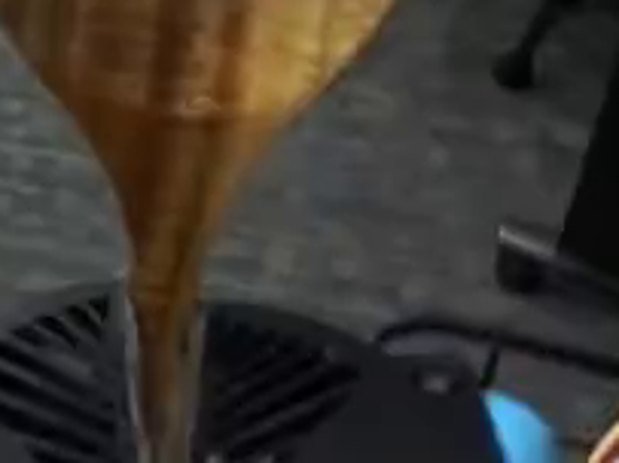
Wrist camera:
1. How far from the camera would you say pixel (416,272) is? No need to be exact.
184cm
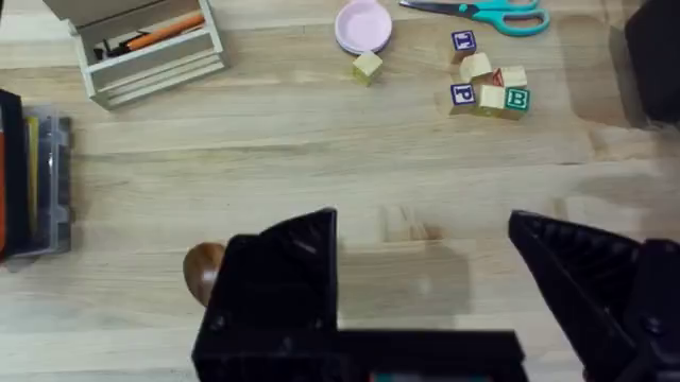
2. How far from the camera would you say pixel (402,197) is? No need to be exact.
50cm
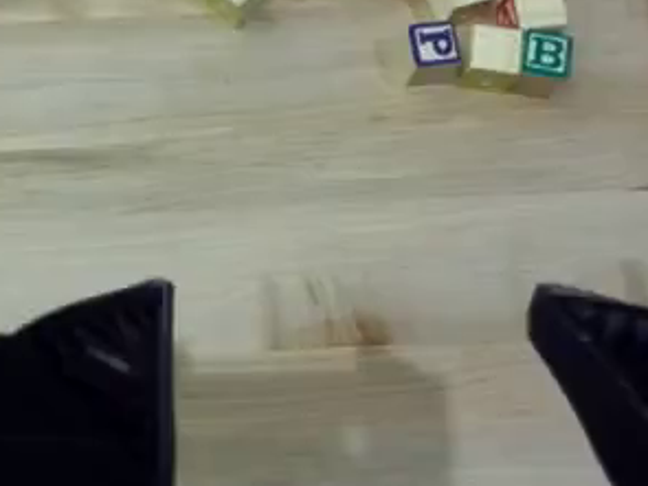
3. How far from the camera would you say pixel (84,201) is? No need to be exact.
50cm
